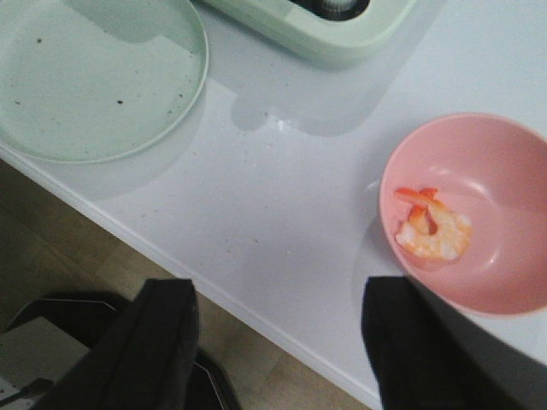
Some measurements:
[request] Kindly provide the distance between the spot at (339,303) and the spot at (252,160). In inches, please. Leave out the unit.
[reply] 5.0
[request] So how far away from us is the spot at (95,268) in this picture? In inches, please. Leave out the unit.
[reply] 42.8
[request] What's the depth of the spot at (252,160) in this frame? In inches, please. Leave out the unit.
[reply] 13.1
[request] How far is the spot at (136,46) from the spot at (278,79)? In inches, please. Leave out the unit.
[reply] 4.8
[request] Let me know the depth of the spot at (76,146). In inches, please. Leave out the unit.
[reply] 12.7
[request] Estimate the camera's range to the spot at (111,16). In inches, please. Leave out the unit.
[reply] 14.3
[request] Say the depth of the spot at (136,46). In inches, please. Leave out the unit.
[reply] 13.9
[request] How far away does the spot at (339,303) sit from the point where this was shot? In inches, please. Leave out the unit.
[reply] 11.9
